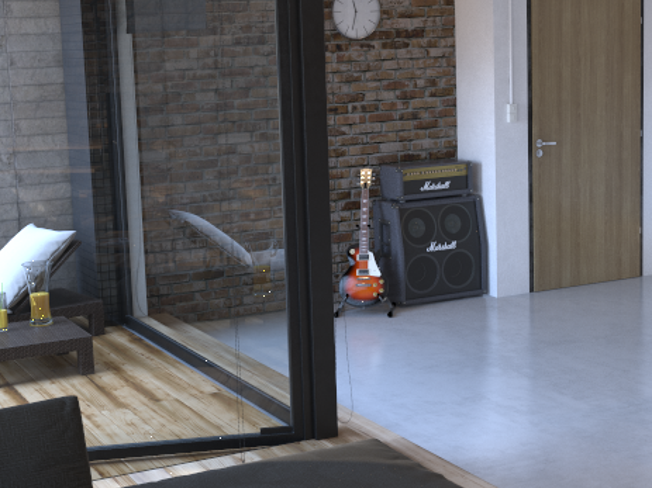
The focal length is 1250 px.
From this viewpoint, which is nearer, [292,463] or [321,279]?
[292,463]

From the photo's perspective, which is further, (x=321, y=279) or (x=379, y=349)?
(x=379, y=349)

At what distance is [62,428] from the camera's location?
3.30m

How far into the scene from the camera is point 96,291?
488cm

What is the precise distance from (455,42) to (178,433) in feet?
15.0

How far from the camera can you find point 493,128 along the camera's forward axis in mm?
8459

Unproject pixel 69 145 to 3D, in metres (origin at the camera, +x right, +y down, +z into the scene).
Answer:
(-0.99, -0.38, 4.78)

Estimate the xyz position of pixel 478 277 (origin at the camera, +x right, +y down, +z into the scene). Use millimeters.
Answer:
(1049, 233, 8661)

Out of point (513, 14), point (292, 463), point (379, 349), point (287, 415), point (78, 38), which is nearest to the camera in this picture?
point (292, 463)

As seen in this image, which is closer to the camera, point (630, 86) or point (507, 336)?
point (507, 336)

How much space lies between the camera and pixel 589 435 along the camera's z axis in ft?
18.6

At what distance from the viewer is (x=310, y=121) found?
192 inches

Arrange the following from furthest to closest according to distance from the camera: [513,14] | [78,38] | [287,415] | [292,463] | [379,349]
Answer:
[513,14] → [379,349] → [287,415] → [78,38] → [292,463]

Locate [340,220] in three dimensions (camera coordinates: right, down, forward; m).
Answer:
(0.09, -0.16, 8.52)

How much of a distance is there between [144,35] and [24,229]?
88cm

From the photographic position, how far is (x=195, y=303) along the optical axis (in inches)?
195

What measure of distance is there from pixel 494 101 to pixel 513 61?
0.31 metres

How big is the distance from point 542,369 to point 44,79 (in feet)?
10.9

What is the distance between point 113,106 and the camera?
4780 millimetres

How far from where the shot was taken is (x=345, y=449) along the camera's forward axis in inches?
151

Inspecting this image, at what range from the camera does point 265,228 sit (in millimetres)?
4963

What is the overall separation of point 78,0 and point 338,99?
3.84 meters

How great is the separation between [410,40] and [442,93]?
1.50 feet
